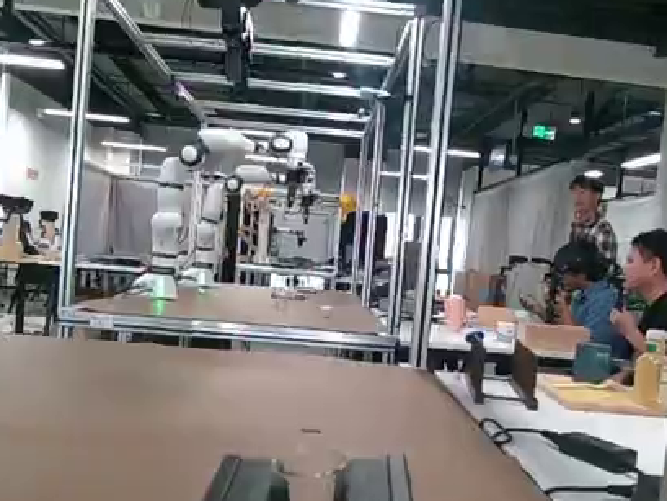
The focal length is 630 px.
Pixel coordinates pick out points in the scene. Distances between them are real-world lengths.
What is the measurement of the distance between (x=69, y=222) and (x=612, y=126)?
5368 millimetres

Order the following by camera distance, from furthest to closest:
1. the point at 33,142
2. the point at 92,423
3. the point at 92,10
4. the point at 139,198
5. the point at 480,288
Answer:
the point at 33,142 > the point at 139,198 > the point at 480,288 > the point at 92,10 > the point at 92,423

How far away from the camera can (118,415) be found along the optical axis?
3.048ft

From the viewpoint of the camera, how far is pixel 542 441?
999 millimetres

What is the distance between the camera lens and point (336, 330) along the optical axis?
2339mm

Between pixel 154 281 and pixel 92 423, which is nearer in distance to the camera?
pixel 92 423

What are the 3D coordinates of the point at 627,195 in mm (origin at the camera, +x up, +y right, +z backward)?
(549, 2921, -6219)

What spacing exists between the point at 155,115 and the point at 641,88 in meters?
4.485

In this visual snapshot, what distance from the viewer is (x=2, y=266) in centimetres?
496.8

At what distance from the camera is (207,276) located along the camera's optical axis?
3988 millimetres

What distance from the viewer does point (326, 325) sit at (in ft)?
8.162

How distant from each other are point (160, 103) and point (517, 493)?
569.2 cm

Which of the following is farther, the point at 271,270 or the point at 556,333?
the point at 271,270

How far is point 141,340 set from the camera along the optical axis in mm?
2295

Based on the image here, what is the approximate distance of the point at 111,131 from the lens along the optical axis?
5.830 m

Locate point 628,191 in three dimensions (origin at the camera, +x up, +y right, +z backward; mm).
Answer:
(581, 2936, -6217)

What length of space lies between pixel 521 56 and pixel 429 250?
4.125m

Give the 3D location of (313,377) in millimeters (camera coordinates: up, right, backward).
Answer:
(-275, -42, -1344)

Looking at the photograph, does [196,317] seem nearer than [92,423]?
No

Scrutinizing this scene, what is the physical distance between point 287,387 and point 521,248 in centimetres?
521.5

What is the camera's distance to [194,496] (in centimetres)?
64.4

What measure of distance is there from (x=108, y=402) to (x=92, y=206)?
16.377ft

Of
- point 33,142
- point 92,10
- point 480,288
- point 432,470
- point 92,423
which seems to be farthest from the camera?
point 33,142
